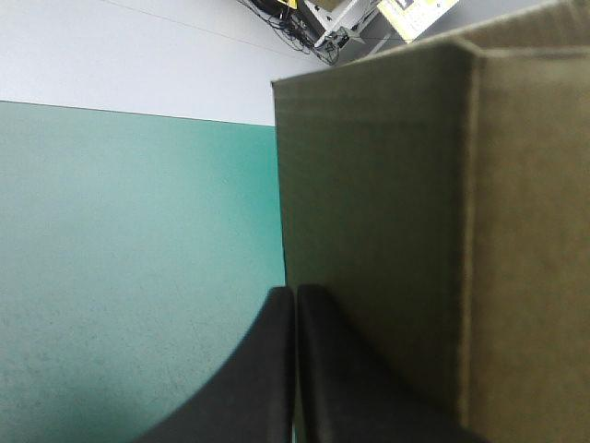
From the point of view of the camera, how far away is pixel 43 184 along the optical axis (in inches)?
21.04

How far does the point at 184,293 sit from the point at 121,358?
0.387ft

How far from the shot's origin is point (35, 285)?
0.453 metres

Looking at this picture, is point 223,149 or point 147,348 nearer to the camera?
point 147,348

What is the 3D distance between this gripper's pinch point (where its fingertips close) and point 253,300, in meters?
0.525

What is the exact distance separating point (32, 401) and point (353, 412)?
0.421m

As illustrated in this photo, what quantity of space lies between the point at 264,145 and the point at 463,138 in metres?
0.882

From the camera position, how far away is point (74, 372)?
42.5 centimetres

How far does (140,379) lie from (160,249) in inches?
6.67

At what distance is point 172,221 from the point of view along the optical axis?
2.059 ft

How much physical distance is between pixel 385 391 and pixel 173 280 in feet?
1.717

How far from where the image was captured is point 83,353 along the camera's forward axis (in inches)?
17.35

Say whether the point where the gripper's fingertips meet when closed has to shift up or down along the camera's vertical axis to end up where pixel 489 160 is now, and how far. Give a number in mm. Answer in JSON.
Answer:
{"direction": "up", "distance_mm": 37}

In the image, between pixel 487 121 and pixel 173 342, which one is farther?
pixel 173 342

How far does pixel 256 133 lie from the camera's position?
945 millimetres

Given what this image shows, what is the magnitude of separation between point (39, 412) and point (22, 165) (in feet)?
0.918

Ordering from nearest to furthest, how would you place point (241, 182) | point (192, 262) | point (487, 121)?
point (487, 121), point (192, 262), point (241, 182)

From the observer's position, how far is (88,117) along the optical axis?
654 mm

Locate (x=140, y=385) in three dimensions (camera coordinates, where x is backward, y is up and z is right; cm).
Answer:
(-45.7, -18.5, -15.0)

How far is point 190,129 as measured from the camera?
31.39 inches

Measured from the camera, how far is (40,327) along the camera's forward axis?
1.415ft

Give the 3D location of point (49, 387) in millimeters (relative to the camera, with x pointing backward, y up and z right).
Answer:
(-404, -165, -212)

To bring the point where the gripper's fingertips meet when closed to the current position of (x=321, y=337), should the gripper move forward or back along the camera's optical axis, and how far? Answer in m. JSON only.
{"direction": "back", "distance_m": 0.031}

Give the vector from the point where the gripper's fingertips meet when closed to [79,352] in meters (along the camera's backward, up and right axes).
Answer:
(-0.319, -0.115, -0.203)

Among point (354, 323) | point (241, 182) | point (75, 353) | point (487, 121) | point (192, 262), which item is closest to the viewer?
point (487, 121)

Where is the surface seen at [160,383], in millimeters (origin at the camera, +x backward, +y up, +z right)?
(-471, -189, -134)

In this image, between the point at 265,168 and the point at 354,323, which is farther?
the point at 265,168
